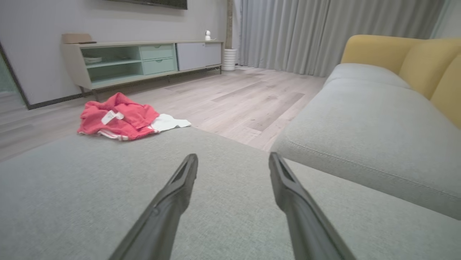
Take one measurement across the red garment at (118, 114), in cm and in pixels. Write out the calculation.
Real span ≈ 17.5 cm
Endpoints: (83, 110), (154, 119)
Apparent span = sqrt((154 - 83)^2 + (119 - 110)^2) = 72 px
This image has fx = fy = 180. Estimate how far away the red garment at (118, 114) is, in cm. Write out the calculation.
Distance from the camera = focal length * real span / apparent span = 180 * 17.5 / 72 = 43.8 cm
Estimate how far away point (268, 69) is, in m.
3.58
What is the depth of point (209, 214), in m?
0.23
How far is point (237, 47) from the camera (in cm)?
369.8
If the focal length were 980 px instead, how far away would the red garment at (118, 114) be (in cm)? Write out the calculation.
Distance from the camera = focal length * real span / apparent span = 980 * 17.5 / 72 = 238.2 cm
